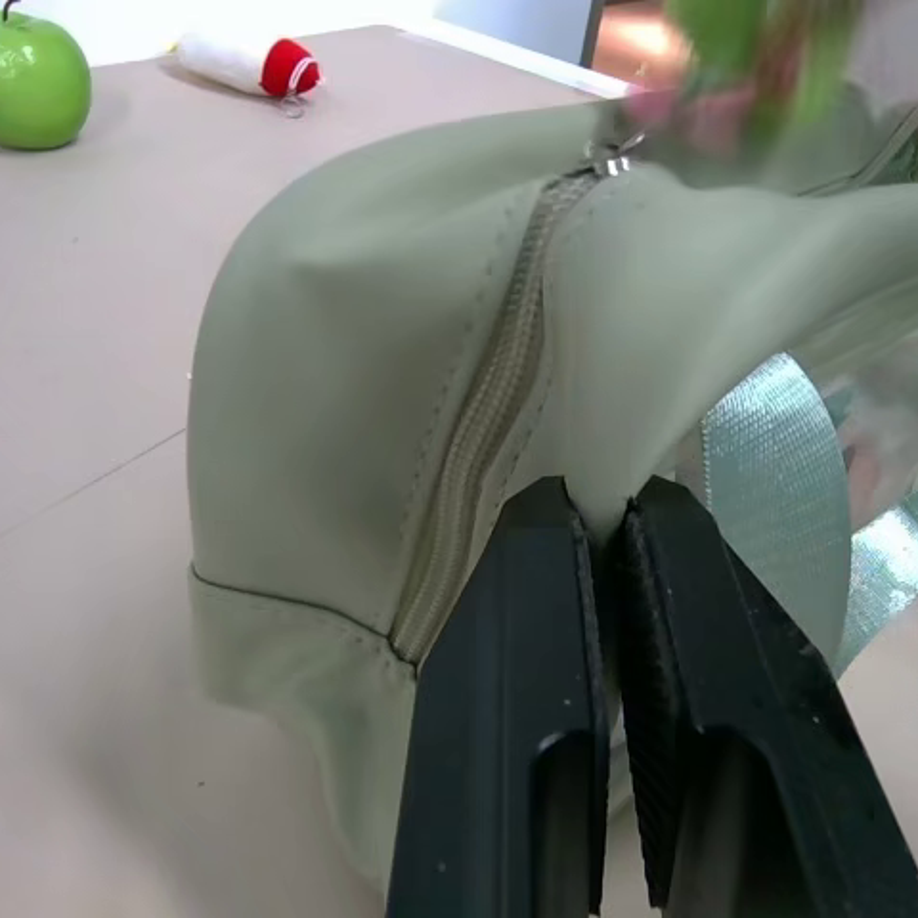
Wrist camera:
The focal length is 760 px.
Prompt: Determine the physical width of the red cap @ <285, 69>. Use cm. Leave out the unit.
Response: 3.7

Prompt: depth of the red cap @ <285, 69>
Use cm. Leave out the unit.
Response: 53.7

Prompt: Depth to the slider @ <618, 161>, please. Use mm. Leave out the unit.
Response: 118

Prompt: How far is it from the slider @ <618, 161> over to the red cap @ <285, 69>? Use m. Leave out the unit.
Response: 0.513

